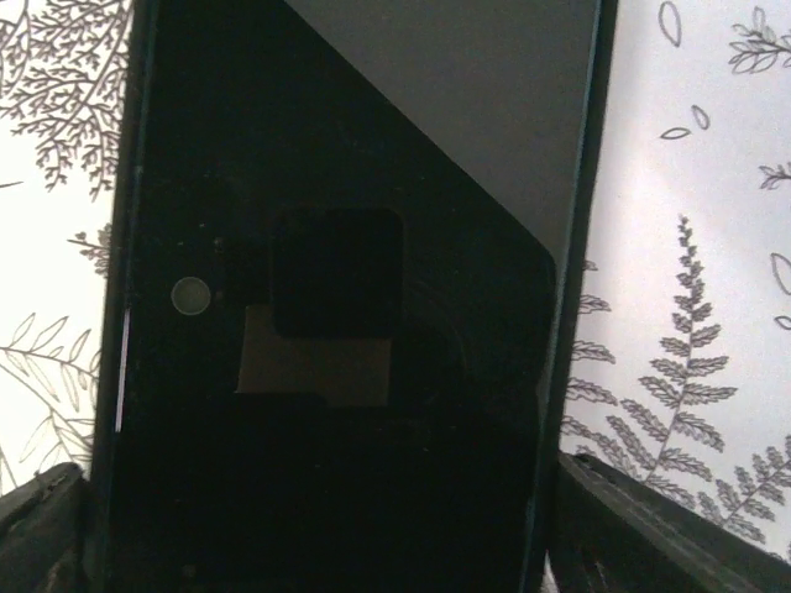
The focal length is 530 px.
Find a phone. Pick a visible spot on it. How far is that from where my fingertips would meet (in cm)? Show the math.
Where the fingertips would meet: at (328, 490), depth ~ 9.5 cm
Phone: at (342, 290), depth ~ 9.5 cm
Ahead = object depth - fingertip depth = 9.5 - 9.5 = 0.0 cm
Right of the fingertips ~ 0.3 cm
Down from the fingertips ~ -3.6 cm
Distance = sqrt(ahead**2 + right**2 + down**2) = sqrt(0.0**2 + 0.3**2 + (-3.6)**2) = 3.6 cm
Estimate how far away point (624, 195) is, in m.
0.097
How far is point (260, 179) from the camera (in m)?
0.093
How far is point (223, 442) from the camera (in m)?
0.095
